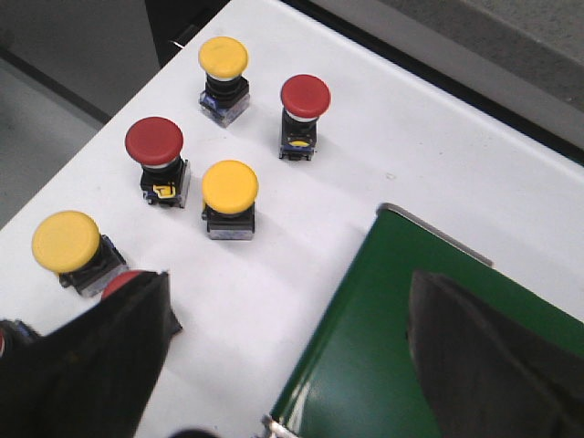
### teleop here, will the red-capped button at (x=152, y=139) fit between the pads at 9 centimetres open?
yes

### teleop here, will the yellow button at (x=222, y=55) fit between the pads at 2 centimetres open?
no

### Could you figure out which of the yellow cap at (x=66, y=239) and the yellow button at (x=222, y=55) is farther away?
The yellow button is more distant.

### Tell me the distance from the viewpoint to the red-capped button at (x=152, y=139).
30.4 centimetres from the camera.

